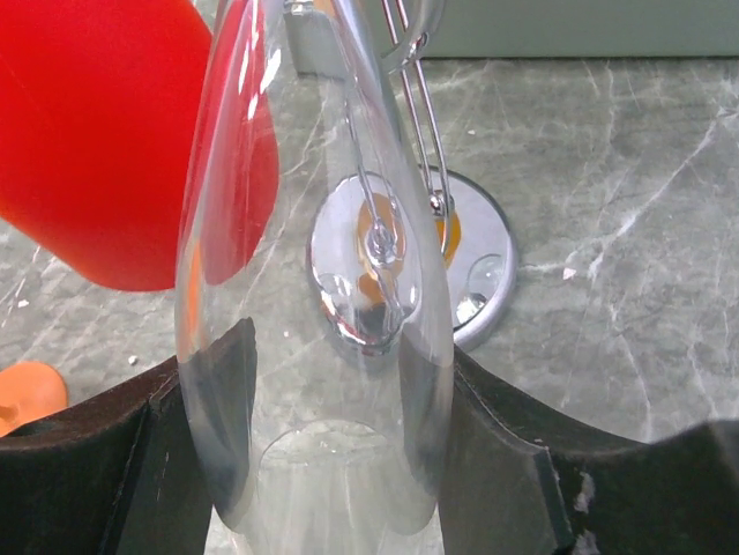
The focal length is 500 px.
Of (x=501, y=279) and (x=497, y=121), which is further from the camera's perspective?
(x=497, y=121)

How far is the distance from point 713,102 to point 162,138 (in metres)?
0.415

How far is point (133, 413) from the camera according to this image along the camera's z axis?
8.1 cm

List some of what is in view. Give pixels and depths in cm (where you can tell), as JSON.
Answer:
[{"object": "chrome wire rack", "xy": [484, 272]}, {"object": "hanging red goblet", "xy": [57, 140], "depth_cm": 10.3}]

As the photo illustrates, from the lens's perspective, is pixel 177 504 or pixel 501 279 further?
pixel 501 279

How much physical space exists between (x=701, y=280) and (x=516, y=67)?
216mm

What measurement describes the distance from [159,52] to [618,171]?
0.339m

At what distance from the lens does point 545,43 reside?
15.64 inches

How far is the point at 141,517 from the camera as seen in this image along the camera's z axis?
0.076 meters

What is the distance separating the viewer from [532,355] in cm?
31.4

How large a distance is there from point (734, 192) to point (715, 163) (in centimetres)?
2.5

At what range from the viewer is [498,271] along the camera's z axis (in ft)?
1.089

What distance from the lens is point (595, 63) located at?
1.339ft

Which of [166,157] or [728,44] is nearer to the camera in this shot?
[166,157]

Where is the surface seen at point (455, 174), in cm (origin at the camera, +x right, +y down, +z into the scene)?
(6.2, -7.5, 36.9)

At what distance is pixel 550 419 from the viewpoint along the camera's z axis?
0.083 m

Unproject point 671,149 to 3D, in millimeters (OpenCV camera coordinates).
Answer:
(217, -92, 367)

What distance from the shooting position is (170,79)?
0.375 ft
